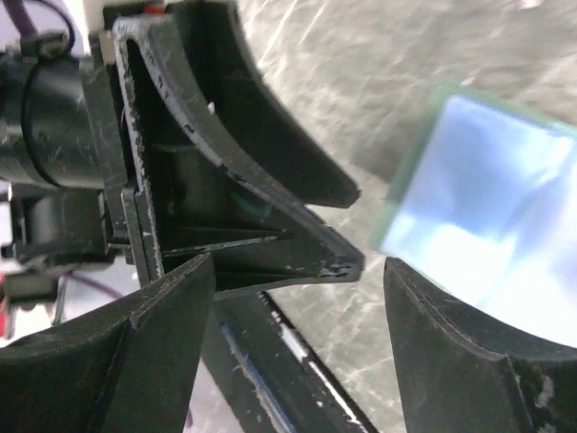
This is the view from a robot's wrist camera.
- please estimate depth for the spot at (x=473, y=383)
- around 2.5 inches
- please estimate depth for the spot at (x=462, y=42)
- around 8.5 inches
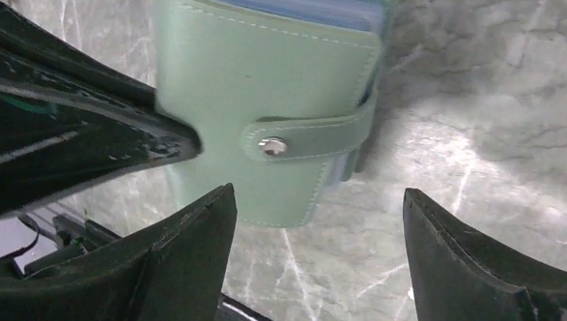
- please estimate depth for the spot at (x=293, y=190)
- around 7.0 inches
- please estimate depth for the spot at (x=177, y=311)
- around 3.9 inches
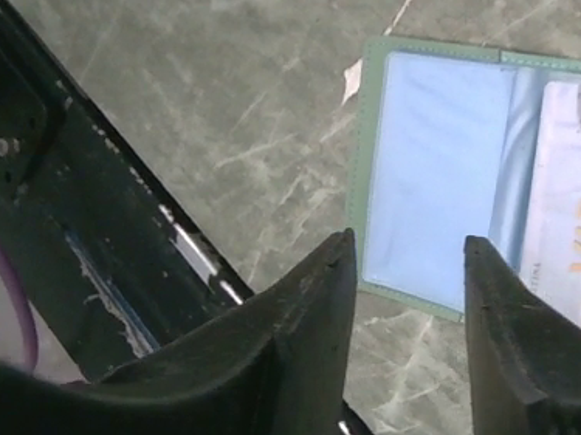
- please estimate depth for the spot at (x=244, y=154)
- around 12.7 inches
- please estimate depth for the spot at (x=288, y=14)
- around 11.6 inches
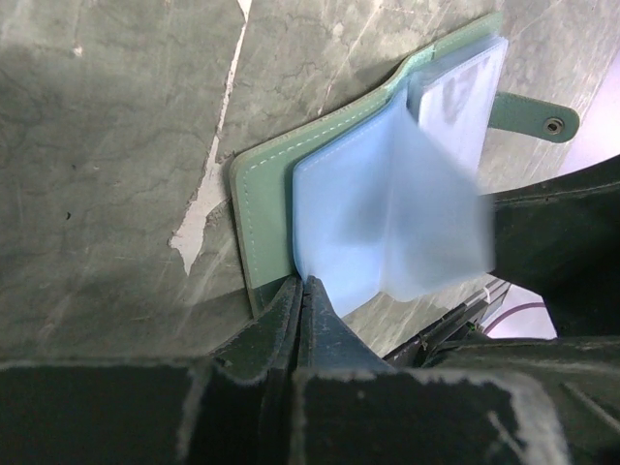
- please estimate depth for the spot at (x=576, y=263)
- around 6.7 inches
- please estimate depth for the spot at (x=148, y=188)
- around 3.7 inches
